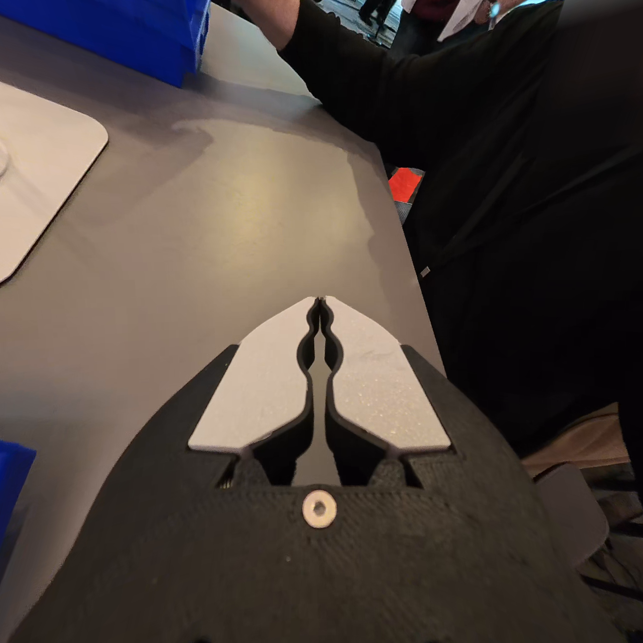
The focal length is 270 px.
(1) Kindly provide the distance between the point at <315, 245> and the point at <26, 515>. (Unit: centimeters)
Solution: 32.0 centimeters
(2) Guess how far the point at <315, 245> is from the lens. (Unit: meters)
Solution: 0.340 meters
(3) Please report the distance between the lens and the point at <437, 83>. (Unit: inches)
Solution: 16.2 inches
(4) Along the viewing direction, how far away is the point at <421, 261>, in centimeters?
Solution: 40.5 centimeters
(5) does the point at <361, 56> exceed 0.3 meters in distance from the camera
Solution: Yes
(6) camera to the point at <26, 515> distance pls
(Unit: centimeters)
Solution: 14.9 centimeters
